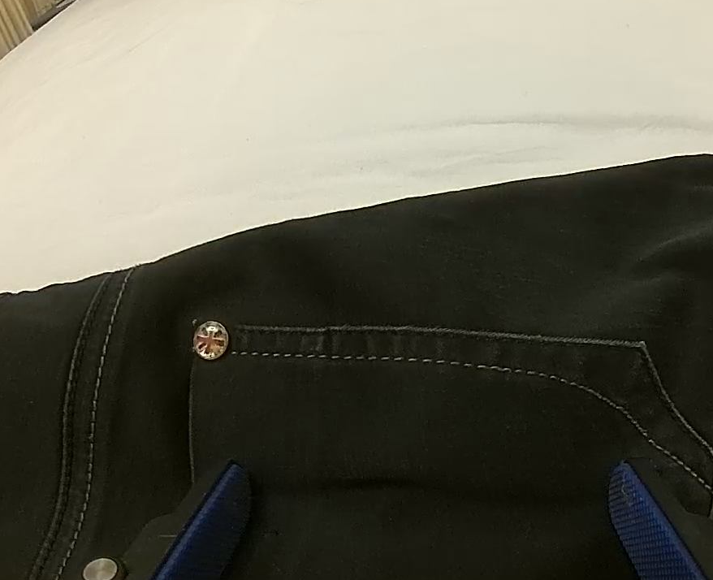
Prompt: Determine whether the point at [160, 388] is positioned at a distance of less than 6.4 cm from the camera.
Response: No.

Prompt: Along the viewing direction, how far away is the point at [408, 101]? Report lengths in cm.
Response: 24.3 cm.

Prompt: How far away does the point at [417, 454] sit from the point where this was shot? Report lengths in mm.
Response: 108 mm.

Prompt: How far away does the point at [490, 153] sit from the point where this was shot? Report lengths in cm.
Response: 20.1 cm.

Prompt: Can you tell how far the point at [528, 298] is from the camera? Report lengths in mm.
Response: 129 mm.

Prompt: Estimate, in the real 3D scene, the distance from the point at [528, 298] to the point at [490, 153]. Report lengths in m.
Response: 0.094 m.

